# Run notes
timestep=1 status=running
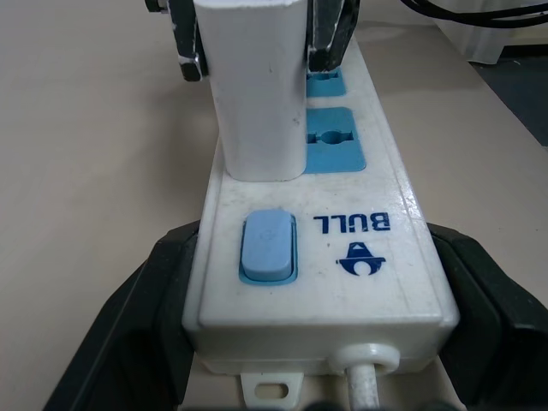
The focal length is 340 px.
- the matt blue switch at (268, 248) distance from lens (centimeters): 7.4
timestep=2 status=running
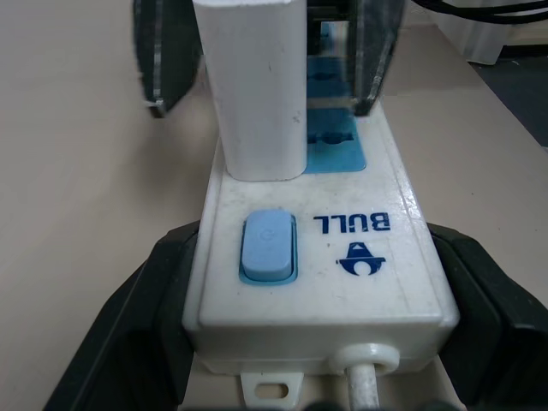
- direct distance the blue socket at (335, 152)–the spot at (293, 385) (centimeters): 6.5
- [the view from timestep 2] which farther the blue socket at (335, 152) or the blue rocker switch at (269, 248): blue socket
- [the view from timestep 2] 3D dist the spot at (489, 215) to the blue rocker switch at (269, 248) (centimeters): 9.4
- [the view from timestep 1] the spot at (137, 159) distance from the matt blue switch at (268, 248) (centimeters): 10.7
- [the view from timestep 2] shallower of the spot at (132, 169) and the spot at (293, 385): spot at (293, 385)
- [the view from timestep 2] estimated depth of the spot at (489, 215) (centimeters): 12.3
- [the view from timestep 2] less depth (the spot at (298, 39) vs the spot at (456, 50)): spot at (298, 39)
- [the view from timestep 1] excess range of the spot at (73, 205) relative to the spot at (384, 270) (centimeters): 6.6
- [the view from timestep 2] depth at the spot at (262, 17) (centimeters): 6.1
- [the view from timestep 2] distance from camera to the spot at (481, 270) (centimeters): 6.9
